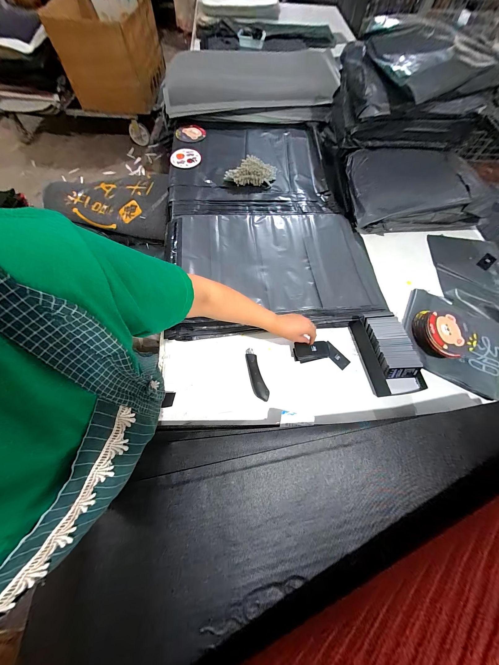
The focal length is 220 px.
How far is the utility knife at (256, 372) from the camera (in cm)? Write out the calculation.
Edge pixels: (247, 349), (266, 402)
Real size across the view ≈ 15.4 cm
Apparent size = √((266 − 247)² + (402 − 349)²) = 56 px
Depth = focal length × real size ÷ apparent size = 220 × 15.4 ÷ 56 = 60.5 cm
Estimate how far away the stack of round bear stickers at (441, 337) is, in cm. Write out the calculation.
Edge pixels: (412, 333), (463, 334)
Real size across the view ≈ 14.9 cm
Apparent size = √((463 − 412)² + (334 − 333)²) = 51 px
Depth = focal length × real size ÷ apparent size = 220 × 14.9 ÷ 51 = 64.3 cm
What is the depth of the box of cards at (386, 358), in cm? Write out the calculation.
Edge pixels: (374, 317), (403, 394)
Real size across the view ≈ 23.0 cm
Apparent size = √((403 − 374)² + (394 − 317)²) = 82 px
Depth = focal length × real size ÷ apparent size = 220 × 23.0 ÷ 82 = 61.7 cm
